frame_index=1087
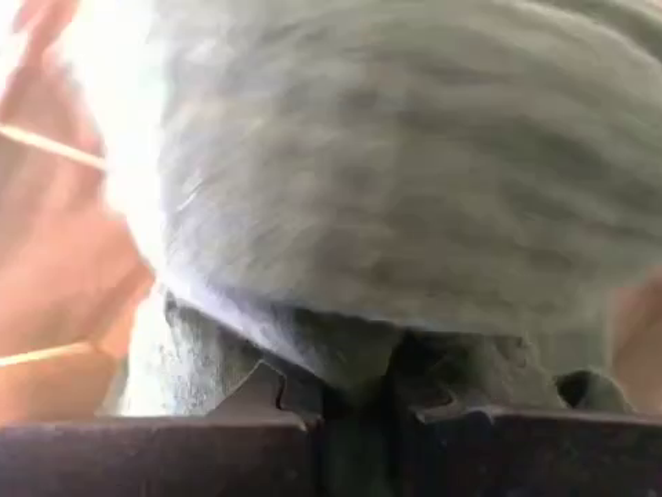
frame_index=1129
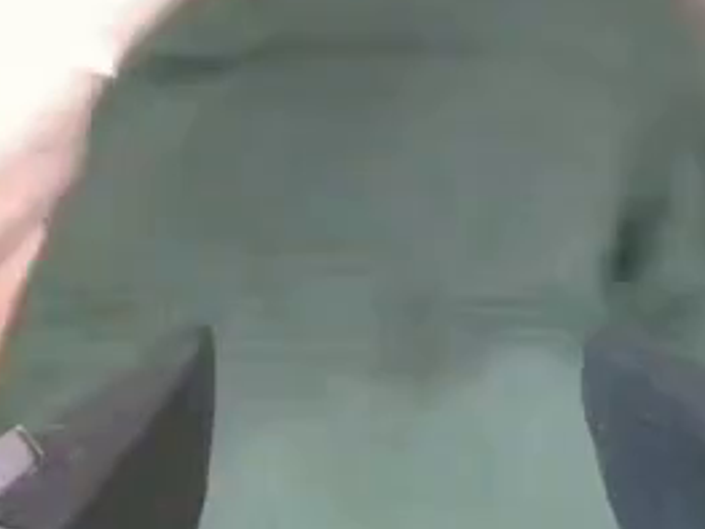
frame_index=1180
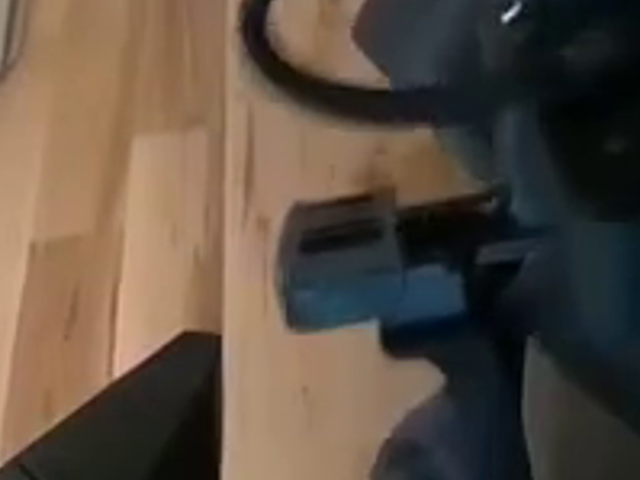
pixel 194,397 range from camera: 8.5cm
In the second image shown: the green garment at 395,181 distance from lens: 25.5cm
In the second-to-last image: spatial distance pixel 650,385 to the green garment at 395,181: 17.1cm
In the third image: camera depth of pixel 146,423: 7.9cm
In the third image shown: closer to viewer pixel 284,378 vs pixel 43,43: pixel 284,378
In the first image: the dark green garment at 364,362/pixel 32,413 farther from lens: pixel 32,413
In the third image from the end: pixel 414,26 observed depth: 6.6cm
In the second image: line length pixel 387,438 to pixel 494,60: 11.5cm
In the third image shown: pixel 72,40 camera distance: 53.5cm
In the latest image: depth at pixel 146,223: 45.3cm
